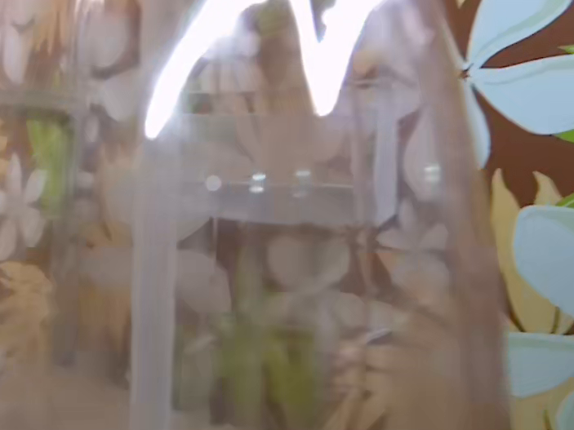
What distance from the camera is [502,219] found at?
2.160 ft

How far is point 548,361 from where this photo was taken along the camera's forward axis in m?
0.662

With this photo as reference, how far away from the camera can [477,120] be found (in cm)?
65.5

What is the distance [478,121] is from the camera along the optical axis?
655 millimetres

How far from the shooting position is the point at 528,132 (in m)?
0.644
